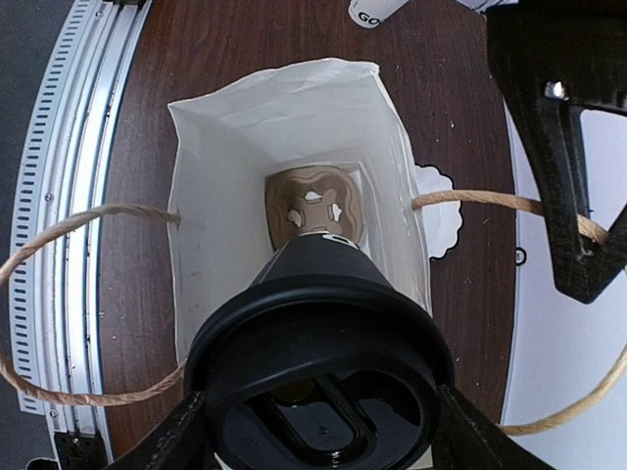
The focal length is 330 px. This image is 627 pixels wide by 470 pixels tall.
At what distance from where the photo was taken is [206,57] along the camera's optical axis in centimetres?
39.5

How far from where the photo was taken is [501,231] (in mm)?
568

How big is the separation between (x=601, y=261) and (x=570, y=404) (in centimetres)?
61.9

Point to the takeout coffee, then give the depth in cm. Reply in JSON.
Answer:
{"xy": [323, 362], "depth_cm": 7.0}

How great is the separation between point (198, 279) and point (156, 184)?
125mm

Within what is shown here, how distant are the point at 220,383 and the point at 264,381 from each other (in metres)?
0.015

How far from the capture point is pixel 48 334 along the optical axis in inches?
11.72

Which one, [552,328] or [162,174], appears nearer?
[162,174]

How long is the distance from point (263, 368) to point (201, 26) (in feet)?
1.588

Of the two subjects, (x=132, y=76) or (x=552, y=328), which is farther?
(x=552, y=328)

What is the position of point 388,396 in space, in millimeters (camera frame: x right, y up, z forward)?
(19, -44, 80)

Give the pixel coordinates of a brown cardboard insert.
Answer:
(313, 206)

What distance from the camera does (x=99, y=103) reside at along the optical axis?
340 millimetres

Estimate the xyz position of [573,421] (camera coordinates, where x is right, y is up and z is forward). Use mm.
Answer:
(478, -354, 423)

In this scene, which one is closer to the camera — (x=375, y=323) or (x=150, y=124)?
(x=375, y=323)

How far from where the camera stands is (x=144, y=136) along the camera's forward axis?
36.2 centimetres

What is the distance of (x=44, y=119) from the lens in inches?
12.17

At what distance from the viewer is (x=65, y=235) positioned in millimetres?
318

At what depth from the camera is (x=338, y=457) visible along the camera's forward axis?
8.5cm
